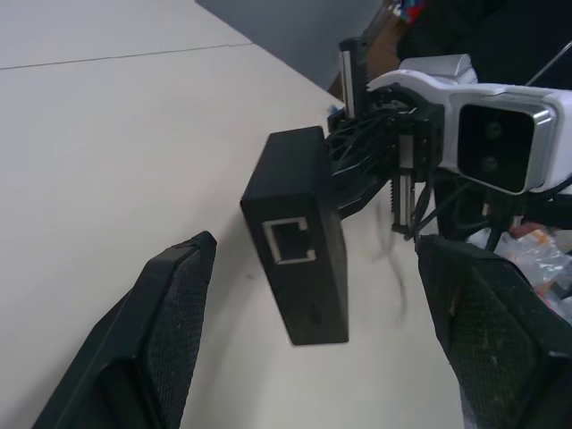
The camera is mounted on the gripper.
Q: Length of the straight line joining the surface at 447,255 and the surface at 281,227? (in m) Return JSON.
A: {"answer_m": 0.041}
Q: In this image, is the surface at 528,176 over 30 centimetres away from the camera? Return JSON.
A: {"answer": false}
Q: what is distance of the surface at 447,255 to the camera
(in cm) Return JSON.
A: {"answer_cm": 8.3}
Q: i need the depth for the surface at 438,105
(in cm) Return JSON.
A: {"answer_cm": 16.9}
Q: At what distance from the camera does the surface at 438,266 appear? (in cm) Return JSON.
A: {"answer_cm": 8.8}
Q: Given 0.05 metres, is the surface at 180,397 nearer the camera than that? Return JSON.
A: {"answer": false}
